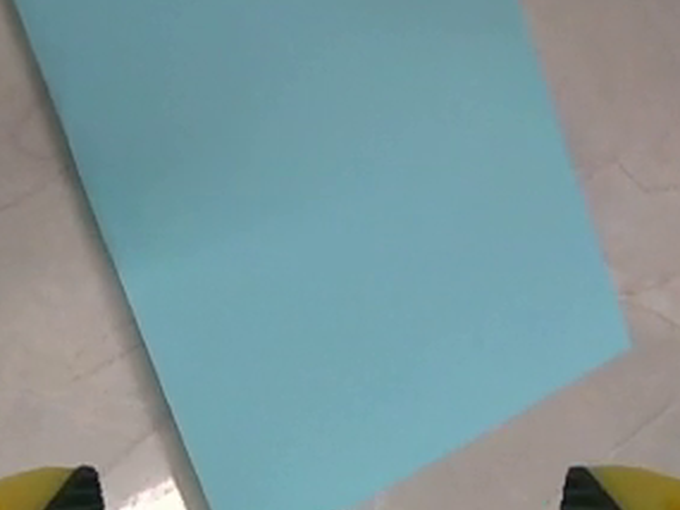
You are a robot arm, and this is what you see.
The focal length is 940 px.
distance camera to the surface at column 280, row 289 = 19 cm
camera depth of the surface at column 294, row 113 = 19 cm
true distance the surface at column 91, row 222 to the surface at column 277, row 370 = 5 cm
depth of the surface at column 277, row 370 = 19 cm
